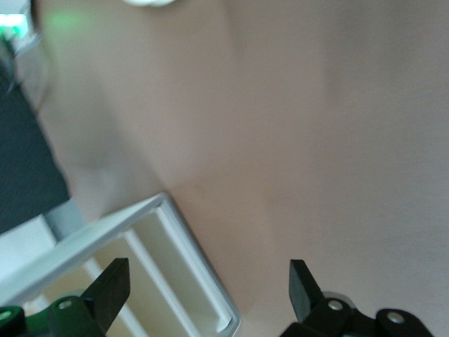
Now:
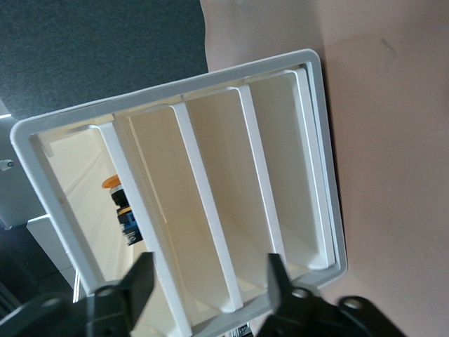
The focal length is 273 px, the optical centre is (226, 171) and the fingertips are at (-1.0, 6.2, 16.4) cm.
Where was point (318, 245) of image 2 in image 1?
[217, 312]
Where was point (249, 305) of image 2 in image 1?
out of view
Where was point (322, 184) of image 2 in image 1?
[203, 272]
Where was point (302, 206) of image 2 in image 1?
[197, 291]
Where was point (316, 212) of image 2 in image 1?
[207, 291]
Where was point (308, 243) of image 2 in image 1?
[212, 315]
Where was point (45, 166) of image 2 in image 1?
out of view
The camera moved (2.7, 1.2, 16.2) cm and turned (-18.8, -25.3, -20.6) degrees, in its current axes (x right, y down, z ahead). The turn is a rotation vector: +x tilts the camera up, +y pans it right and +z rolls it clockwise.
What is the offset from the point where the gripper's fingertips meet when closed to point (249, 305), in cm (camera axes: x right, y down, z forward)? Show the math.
Match in image 1: out of view, so can't triangulate
Depth ~ 33.0 cm
Right of the camera ~ 2.8 cm
Down from the camera ~ 16.4 cm
Offset = (right, down, depth) - fingertips = (2.8, 16.4, 33.0) - (-1.0, 6.2, 16.4) = (3.8, 10.2, 16.6) cm
Between the fingers? no
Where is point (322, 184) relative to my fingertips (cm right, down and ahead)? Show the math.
Match in image 1: (203, 272)
Lens distortion: small
With the camera's turn undone = (203, 272) rotated by (18.8, 25.3, 20.6) degrees = (305, 188)
Parallax in x = 305 - 322 = -17 px
Pixels from centre = 305 - 226 = 79 px
Depth = (focal length * move right - pixels from centre * move ahead) / parallax = (273 * 2.7 - 79 * 16.2) / (-17) = (737.1 - 1279.8) / (-17) = -542.7 / (-17) = 31.9 cm
Right of the camera = (x - centre x) * depth / focal length = (322 - 226) * 31.9 / 273 = 11.2 cm
Down from the camera = (y - centre y) * depth / focal length = (184 - 171) * 31.9 / 273 = 1.5 cm
Offset = (right, down, depth) - fingertips = (11.2, 1.5, 31.9) - (-1.0, 6.2, 16.4) = (12.2, -4.7, 15.5) cm
Between the fingers? no
